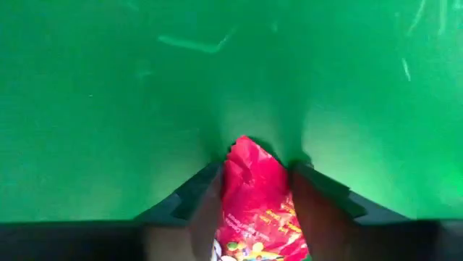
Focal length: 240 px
What's the distance from my viewpoint to the glossy red candy packet? 10 centimeters
Is the glossy red candy packet higher or lower than the gripper's aim point in the wrist camera, and by what distance? Down 2 centimeters
